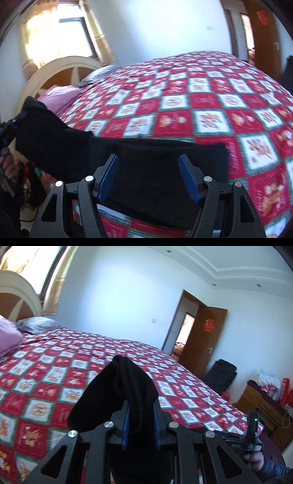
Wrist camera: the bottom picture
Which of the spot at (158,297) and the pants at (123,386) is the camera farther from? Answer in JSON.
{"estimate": "spot at (158,297)"}
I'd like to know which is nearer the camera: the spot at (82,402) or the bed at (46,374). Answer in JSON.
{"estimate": "spot at (82,402)"}
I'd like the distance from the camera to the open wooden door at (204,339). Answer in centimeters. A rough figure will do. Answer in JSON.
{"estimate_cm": 266}
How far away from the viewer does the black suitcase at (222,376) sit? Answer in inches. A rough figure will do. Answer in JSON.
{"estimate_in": 80}
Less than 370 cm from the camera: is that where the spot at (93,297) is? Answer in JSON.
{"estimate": true}
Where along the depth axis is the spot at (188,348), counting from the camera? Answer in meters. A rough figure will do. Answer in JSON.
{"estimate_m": 3.14}
